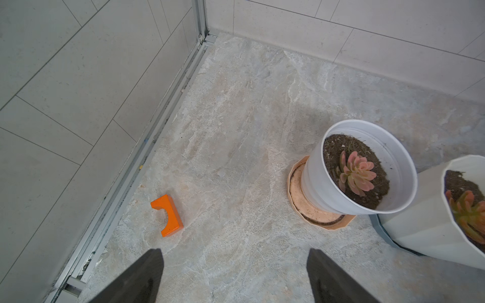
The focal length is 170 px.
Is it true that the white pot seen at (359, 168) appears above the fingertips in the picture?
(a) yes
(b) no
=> a
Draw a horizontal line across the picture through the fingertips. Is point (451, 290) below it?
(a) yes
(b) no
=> a
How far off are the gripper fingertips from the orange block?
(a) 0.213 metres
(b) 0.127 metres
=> a
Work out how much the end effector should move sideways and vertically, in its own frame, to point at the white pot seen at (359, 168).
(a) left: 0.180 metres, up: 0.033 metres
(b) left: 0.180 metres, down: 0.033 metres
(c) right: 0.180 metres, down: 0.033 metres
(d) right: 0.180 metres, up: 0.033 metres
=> c
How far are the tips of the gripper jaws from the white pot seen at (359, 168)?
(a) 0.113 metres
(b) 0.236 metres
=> b
